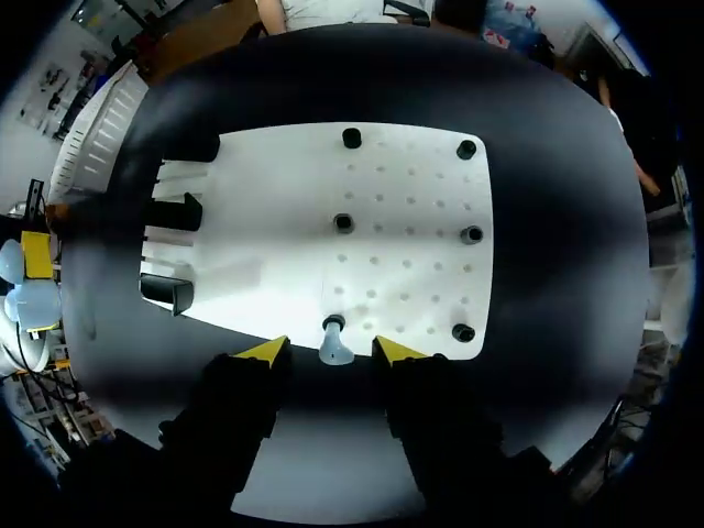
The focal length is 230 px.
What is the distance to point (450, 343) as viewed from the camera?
12.9 centimetres

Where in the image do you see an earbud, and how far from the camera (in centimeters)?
(336,352), 10.6 centimeters

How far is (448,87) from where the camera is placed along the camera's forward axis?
15.0cm

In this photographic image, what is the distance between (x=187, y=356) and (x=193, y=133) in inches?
8.73

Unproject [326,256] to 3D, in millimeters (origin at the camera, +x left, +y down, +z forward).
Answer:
(8, 0, 145)

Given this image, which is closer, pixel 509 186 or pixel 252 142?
pixel 509 186

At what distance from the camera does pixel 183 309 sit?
135 millimetres

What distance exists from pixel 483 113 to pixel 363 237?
0.511 ft

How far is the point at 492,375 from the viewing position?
0.417 ft

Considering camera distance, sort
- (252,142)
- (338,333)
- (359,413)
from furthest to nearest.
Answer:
(252,142) > (359,413) > (338,333)

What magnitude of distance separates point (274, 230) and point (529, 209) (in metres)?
0.192

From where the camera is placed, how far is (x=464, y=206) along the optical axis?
13.5 cm

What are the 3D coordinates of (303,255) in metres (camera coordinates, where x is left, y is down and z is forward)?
(0.023, -0.001, 0.147)

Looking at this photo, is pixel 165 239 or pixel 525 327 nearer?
pixel 525 327

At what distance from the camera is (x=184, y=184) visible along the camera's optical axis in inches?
6.64

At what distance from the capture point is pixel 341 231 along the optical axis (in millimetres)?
142

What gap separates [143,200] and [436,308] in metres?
0.302

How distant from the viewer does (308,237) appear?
148 millimetres
